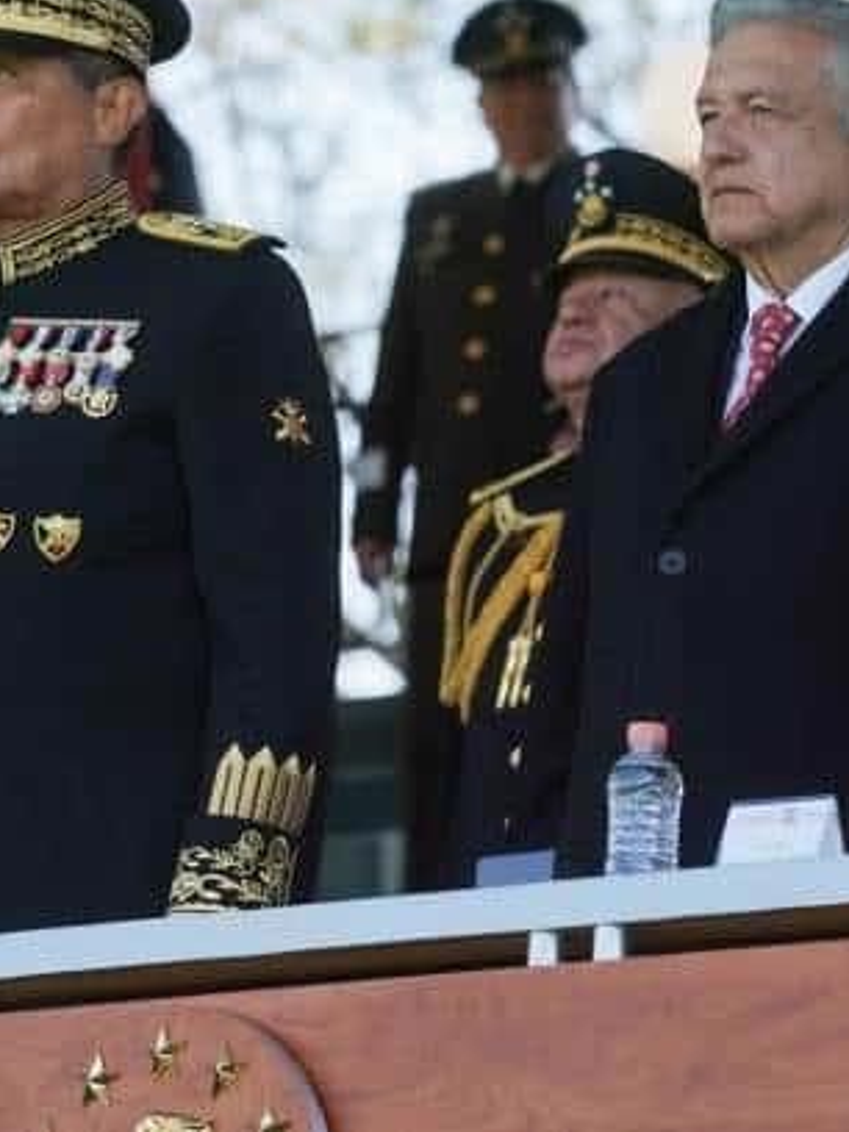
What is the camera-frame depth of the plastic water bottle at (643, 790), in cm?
1114.1
